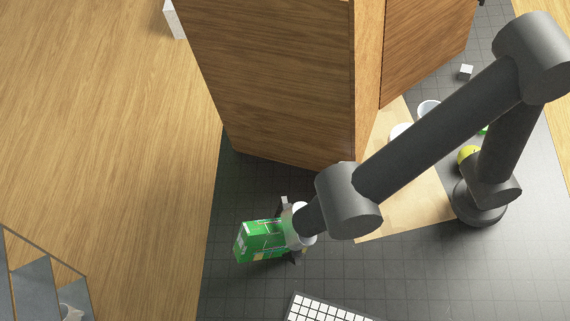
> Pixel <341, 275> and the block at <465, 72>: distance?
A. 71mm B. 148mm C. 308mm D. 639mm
D. 639mm
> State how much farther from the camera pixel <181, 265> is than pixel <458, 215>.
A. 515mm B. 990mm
B. 990mm
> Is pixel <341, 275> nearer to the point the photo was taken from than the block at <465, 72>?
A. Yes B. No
A. Yes
